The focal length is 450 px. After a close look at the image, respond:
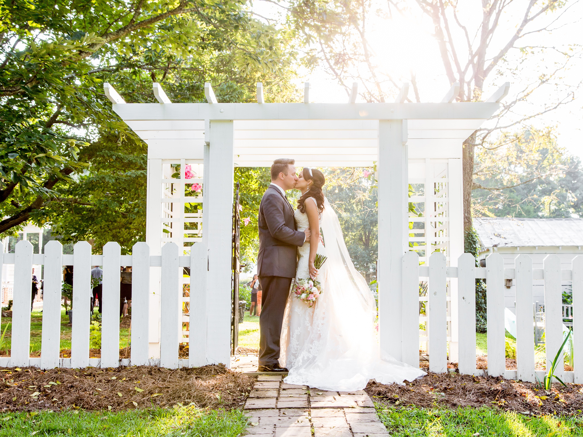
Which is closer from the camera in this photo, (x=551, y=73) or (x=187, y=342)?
(x=187, y=342)

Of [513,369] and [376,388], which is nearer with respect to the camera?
[376,388]

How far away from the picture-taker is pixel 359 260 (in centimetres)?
3843

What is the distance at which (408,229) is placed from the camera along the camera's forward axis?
14.8ft

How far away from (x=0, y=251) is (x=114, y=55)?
761 centimetres

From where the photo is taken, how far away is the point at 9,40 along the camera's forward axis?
8.89m

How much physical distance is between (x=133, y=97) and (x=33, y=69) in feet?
17.5

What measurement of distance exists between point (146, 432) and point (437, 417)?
1.85 metres

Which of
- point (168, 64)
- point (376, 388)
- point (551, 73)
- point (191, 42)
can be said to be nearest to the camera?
point (376, 388)

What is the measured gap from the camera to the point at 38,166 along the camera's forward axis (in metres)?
4.67

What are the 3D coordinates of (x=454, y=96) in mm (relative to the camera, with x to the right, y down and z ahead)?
(1569, -1175, 4314)

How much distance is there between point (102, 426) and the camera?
2759 millimetres

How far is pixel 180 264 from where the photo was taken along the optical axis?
13.9 feet

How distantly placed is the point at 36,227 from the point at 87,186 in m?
14.3

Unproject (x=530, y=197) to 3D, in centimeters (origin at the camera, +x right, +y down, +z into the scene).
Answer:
(799, -69, 1493)

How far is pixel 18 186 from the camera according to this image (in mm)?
4502

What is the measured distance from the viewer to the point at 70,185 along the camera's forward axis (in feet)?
34.1

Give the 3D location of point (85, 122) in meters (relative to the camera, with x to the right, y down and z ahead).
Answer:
(-4.94, -2.31, 10.89)

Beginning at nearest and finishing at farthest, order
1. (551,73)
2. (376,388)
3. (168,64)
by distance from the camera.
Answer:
(376,388) < (168,64) < (551,73)

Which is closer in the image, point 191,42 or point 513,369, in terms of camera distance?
point 513,369

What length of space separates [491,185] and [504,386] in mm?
41890

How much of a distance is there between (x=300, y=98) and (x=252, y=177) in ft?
11.4

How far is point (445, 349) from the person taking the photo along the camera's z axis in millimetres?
4095
